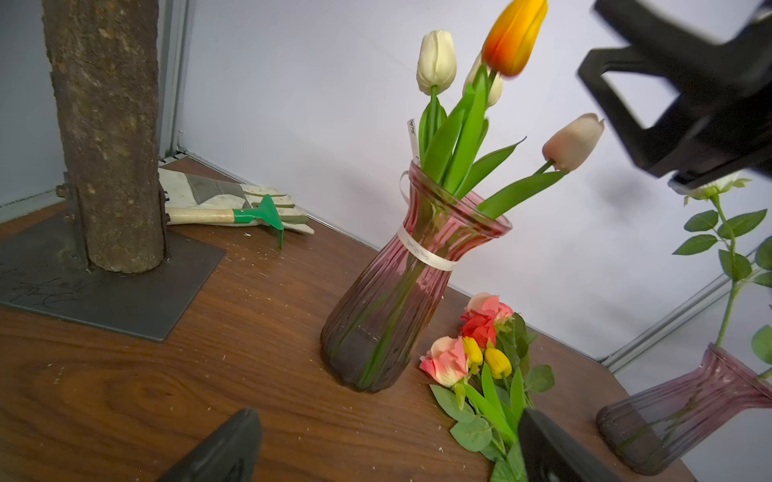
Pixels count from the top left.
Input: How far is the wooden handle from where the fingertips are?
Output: 366 mm
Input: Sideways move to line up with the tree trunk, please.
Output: left: 176 mm
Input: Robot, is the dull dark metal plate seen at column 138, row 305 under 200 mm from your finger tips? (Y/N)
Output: N
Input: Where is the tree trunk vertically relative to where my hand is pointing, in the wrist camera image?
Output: up: 130 mm
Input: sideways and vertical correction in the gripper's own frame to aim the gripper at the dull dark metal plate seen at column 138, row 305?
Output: left: 225 mm; down: 55 mm
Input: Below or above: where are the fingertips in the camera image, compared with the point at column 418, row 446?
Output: above
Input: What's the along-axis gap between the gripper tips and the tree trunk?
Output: 147 mm
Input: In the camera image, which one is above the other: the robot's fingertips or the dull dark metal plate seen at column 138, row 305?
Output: the dull dark metal plate seen at column 138, row 305
